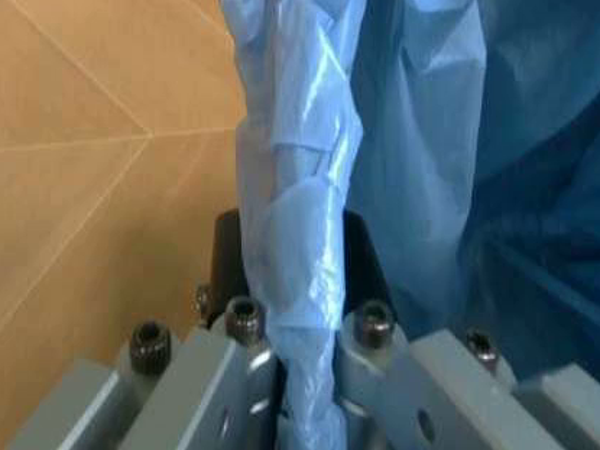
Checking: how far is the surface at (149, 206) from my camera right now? 18.4 in
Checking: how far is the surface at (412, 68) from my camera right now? 5.5 in
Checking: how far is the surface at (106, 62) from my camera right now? 20.2 in
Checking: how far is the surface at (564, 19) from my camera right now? 6.7 in
